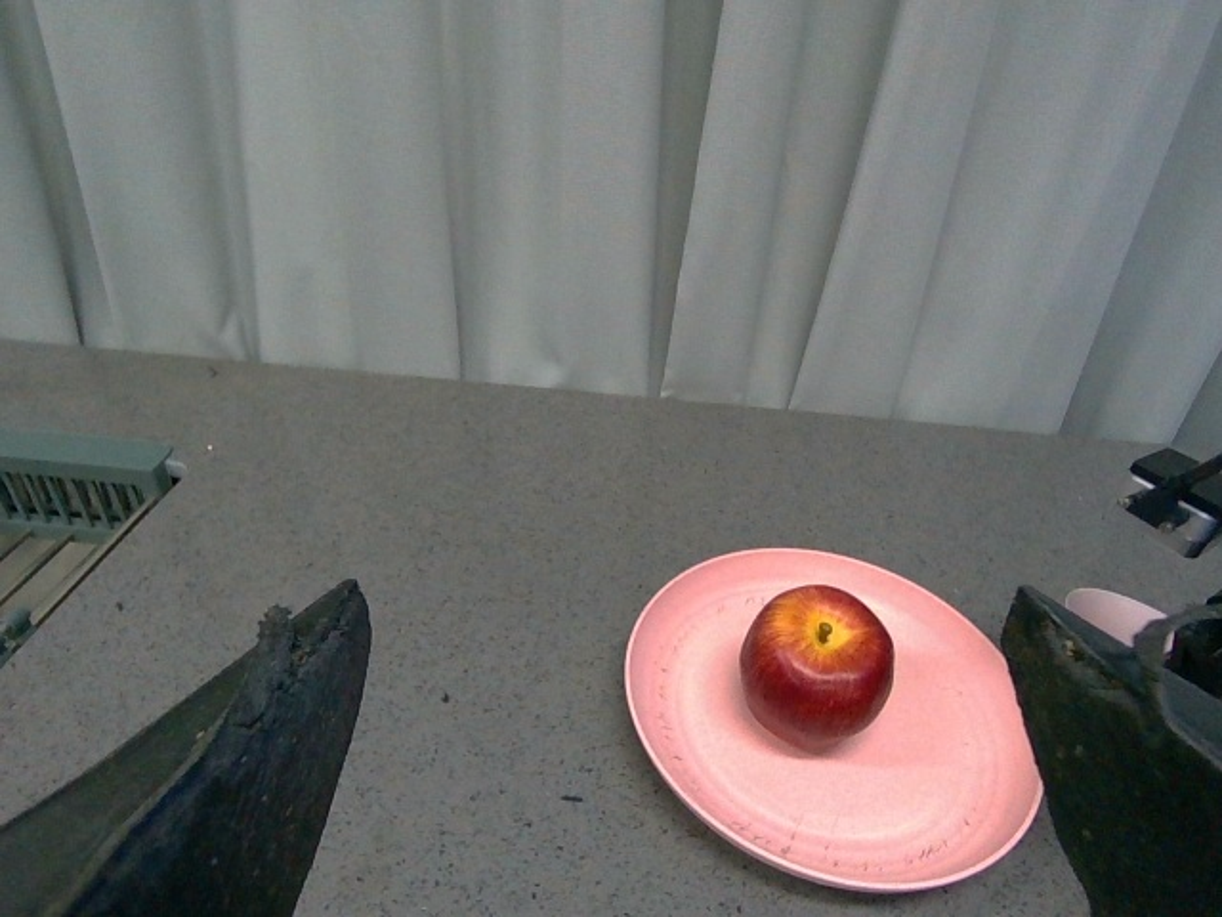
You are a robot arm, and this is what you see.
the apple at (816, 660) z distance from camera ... 37.8 centimeters
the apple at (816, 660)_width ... 7.6 centimeters
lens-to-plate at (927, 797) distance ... 39.1 centimeters
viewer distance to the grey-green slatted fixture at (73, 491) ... 61.2 centimeters
